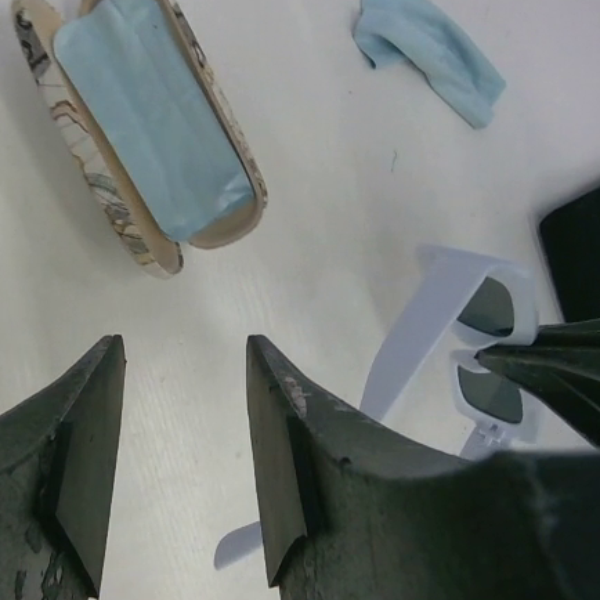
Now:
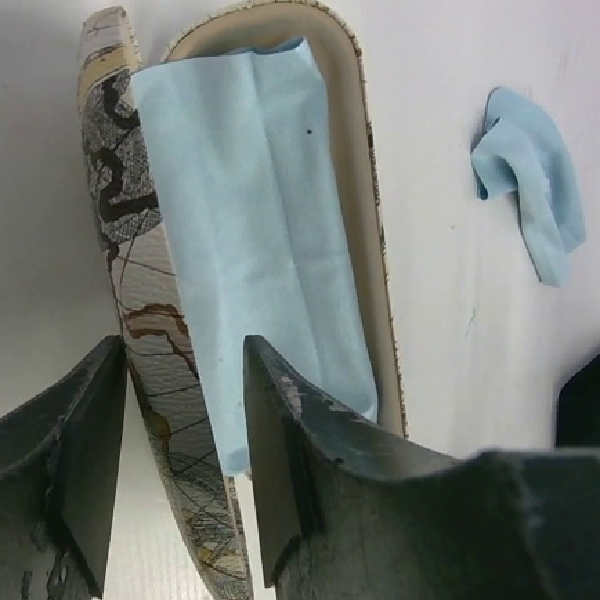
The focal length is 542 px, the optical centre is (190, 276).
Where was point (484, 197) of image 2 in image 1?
[374, 66]
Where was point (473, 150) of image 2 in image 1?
[354, 35]
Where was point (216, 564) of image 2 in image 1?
[128, 235]
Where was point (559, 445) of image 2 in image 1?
[553, 270]
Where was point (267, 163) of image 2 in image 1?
[143, 52]
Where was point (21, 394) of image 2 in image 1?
[38, 195]
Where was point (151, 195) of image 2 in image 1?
[47, 52]
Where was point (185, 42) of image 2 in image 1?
[85, 3]
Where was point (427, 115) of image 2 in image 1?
[299, 19]
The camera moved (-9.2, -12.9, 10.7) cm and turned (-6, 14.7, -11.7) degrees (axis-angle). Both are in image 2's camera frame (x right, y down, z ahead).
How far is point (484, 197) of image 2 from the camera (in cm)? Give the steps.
Match in image 1: (374, 66)
Lens distortion: small
Corrected for the turn = (374, 66) rotated by (6, -14.7, 11.7) degrees = (277, 41)
Parallax in x = 277 - 484 = -207 px
Pixels from centre = 277 - 190 = 87 px
Depth = (focal length * move right - pixels from centre * move ahead) / parallax = (542 * (-9.2) - 87 * 10.7) / (-207) = (-4986.4 - 930.9) / (-207) = -5917.3 / (-207) = 28.6 cm
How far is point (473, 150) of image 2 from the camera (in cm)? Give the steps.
Match in image 1: (354, 35)
Lens distortion: small
Corrected for the turn = (354, 35) rotated by (6, -14.7, 11.7) degrees = (266, 4)
Parallax in x = 266 - 473 = -207 px
Pixels from centre = 266 - 190 = 76 px
Depth = (focal length * move right - pixels from centre * move ahead) / parallax = (542 * (-9.2) - 76 * 10.7) / (-207) = (-4986.4 - 813.2) / (-207) = -5799.6 / (-207) = 28.0 cm
